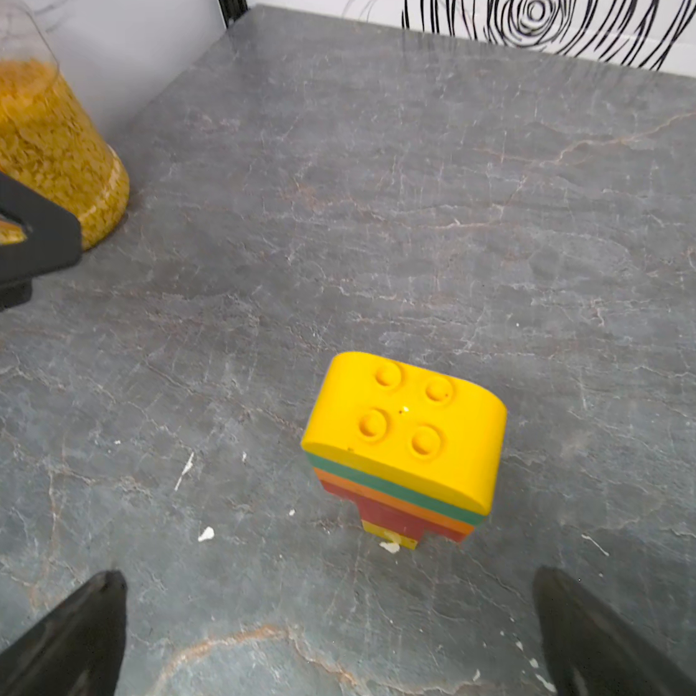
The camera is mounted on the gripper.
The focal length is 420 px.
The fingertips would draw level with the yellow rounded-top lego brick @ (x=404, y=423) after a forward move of 4.2 cm.
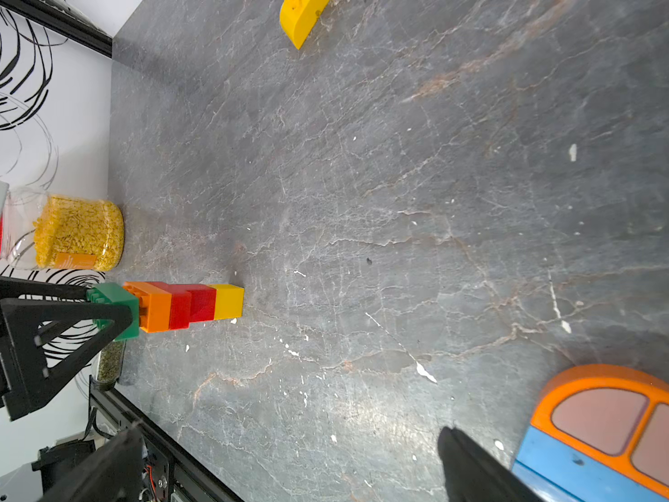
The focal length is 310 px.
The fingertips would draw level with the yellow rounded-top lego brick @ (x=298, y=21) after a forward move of 28.8 cm.
